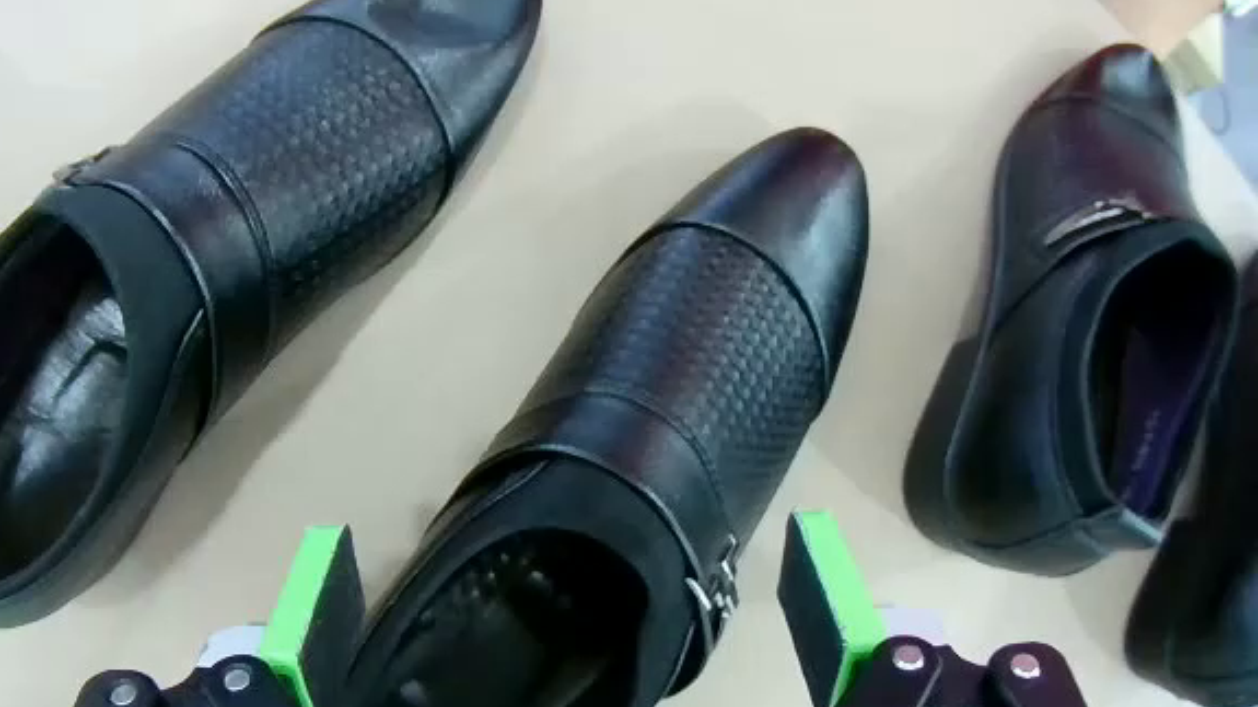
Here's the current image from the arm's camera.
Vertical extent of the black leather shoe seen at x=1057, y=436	9 cm
